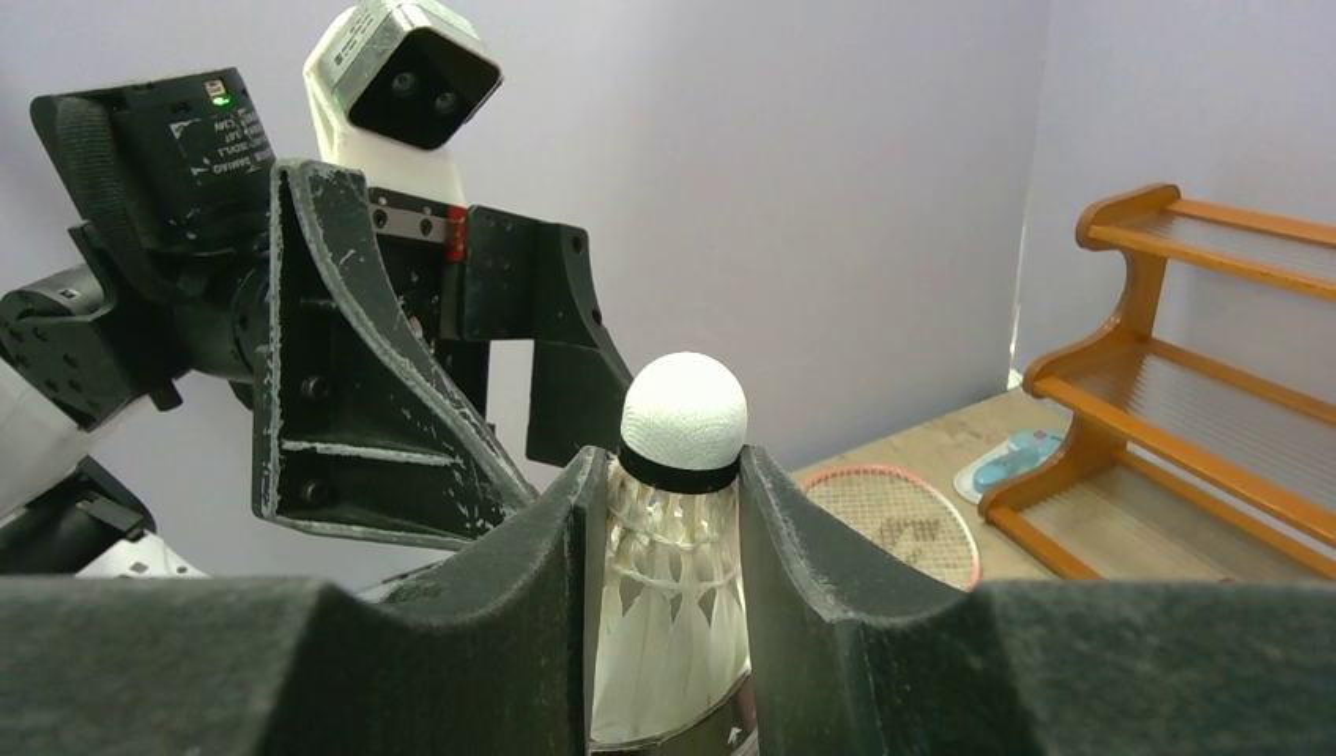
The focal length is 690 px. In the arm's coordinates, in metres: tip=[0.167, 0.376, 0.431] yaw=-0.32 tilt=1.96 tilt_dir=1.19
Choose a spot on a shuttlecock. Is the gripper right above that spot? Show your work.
Shuttlecock: pixel (670, 665)
Spot straight below the gripper: (673, 458)
Offset right in the image ≈ -0.006 m
Offset up in the image ≈ -0.026 m
Image right, in the arm's axes = (cos(yaw), sin(yaw)) = (cos(-0.32), sin(-0.32)) = (0.949, -0.315)
Image up, in the arm's axes = (-sin(yaw), cos(yaw)) = (0.315, 0.949)
Move = offset right × image right + offset up × image up = -0.006 × (0.949, -0.315) + (-0.026) × (0.315, 0.949) = (-0.014, -0.023) m
Target = tip + move = (0.167, 0.376) + (-0.014, -0.023) = (0.153, 0.353) m
Distance to move = √((-0.014)² + (-0.023)²) = 0.027 m
Lined up (within 0.02 m)? 0.027 ≥ 0.02, so no
